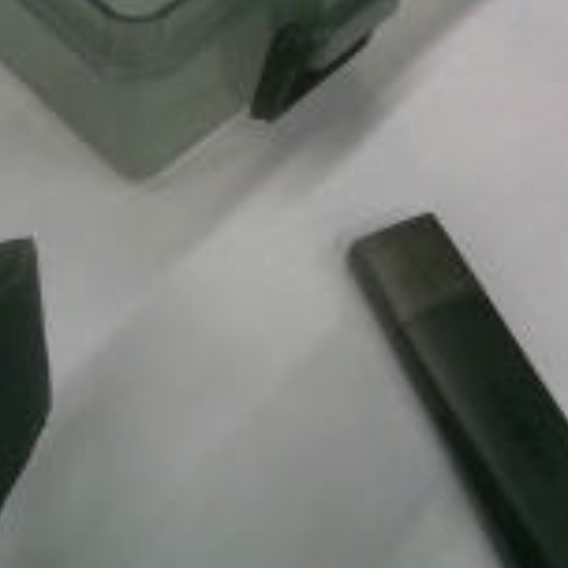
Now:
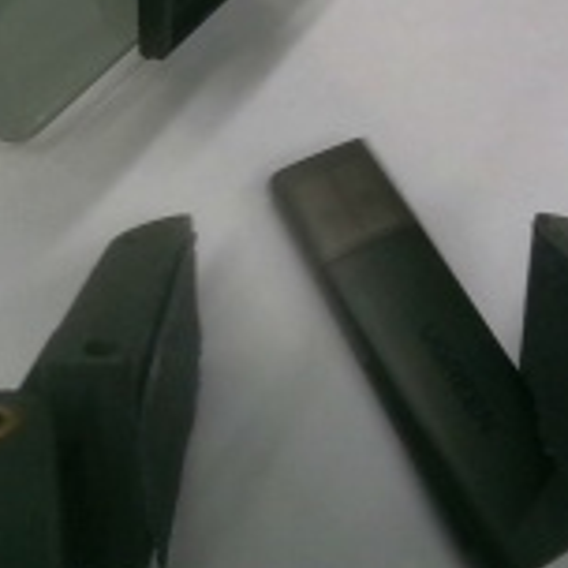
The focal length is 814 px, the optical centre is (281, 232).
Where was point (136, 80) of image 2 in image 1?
[242, 136]
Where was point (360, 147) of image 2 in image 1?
[433, 221]
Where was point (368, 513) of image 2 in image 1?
[424, 547]
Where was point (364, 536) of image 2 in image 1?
[419, 567]
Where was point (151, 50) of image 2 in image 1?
[264, 114]
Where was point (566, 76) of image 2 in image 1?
out of view
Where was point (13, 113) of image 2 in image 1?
[143, 156]
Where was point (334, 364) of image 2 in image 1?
[401, 410]
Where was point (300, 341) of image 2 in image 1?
[373, 387]
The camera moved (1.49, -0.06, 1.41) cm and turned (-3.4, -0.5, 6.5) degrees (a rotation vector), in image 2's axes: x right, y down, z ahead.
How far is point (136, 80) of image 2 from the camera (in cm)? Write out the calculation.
Match in image 1: (242, 136)
Lens distortion: small
With the camera's turn undone = (242, 136) rotated by (3.4, 0.5, -6.5) degrees = (235, 91)
Shift in x = 235 - 136 = 99 px
Pixels from centre = 235 - 281 = -46 px
Depth = (focal length · move right - pixels from centre · move ahead) / shift = (814 · 1.49 - (-46) · 1.41) / 99 = (1212.86 - (-64.86)) / 99 = 1277.72 / 99 = 12.9 cm
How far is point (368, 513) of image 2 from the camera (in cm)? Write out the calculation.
Match in image 1: (424, 547)
Lens distortion: small
With the camera's turn undone = (424, 547) rotated by (3.4, 0.5, -6.5) degrees = (460, 475)
Shift in x = 460 - 368 = 92 px
Pixels from centre = 460 - 281 = 179 px
Depth = (focal length · move right - pixels from centre · move ahead) / shift = (814 · 1.49 - 179 · 1.41) / 92 = (1212.86 - 252.39) / 92 = 960.47 / 92 = 10.4 cm
